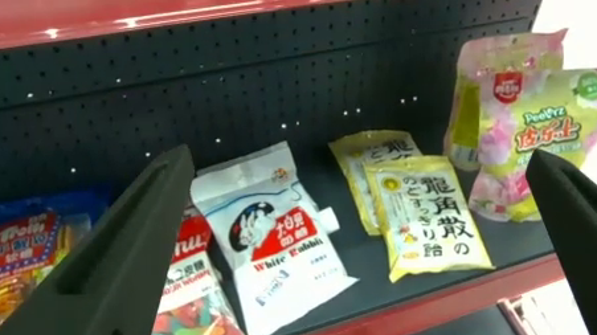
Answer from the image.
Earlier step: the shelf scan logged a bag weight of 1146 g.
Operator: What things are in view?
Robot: Candy bags, a shelf, gripper fingers
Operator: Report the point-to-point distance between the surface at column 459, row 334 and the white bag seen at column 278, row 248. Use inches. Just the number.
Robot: 20.4
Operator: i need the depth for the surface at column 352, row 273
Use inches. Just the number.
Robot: 20.1
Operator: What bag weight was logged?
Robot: 1146 g
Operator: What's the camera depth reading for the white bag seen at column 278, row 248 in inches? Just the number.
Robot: 19.9
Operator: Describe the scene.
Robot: Several bags of packaged candy sit on a dark store-style shelf with red edges and a perforated back panel. Two dark gripper fingers reach in from the left and right sides of the view. The bags come in different colours, including white, yellow, pink and green.
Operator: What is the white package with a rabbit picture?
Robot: A bag of White Rabbit candy
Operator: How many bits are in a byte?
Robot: Eight
